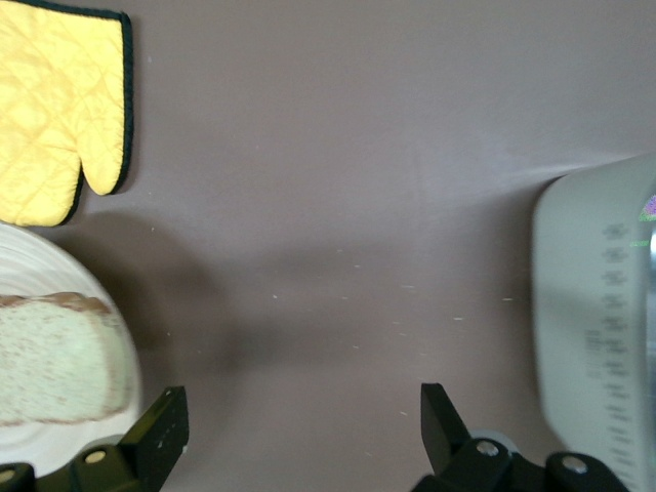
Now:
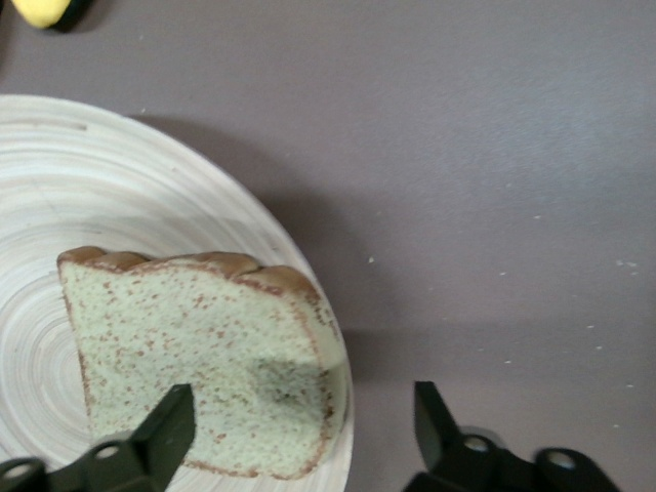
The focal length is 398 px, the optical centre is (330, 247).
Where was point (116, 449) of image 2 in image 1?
on the gripper
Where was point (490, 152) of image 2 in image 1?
[328, 234]
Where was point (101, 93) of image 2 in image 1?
[131, 222]
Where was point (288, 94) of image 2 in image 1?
[224, 215]
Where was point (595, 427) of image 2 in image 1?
[409, 380]
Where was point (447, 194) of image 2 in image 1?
[309, 258]
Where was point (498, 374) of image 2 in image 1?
[351, 354]
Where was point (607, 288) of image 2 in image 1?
[400, 300]
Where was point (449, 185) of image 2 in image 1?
[309, 253]
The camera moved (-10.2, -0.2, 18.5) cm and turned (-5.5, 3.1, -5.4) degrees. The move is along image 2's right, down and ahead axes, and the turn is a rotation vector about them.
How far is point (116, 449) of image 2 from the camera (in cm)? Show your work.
Same point in image 1: it moves with the camera, so can't triangulate
Depth: about 10.7 cm
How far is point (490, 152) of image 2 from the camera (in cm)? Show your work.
Same point in image 1: (328, 234)
Lens distortion: small
Without the rotation = (328, 234) rotated by (5.5, -3.1, 5.4) degrees = (309, 194)
Disparity in x = 309 - 490 = -181 px
Pixels from centre = 309 - 330 = -21 px
Depth = (focal length * move right - pixels from centre * move ahead) / disparity = (398 * (-10.2) - (-21) * 18.5) / (-181) = (-4059.6 - (-388.5)) / (-181) = -3671.1 / (-181) = 20.3 cm
